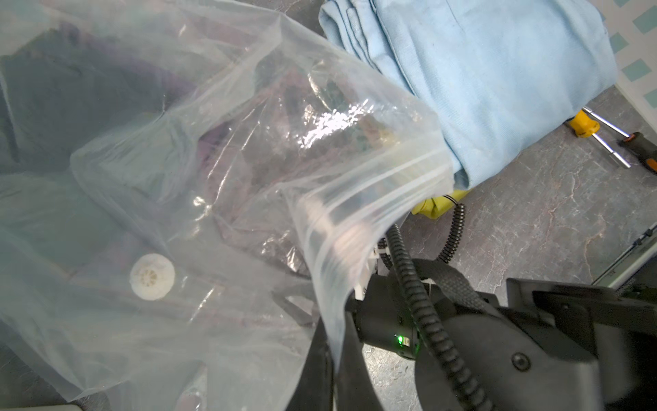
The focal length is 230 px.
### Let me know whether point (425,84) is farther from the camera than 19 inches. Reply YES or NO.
NO

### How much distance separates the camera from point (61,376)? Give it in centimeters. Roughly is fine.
26 centimeters

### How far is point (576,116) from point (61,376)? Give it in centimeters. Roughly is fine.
77 centimeters

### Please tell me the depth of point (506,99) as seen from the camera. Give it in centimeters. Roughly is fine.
25 centimeters

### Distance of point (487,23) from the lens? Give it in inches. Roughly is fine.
10 inches

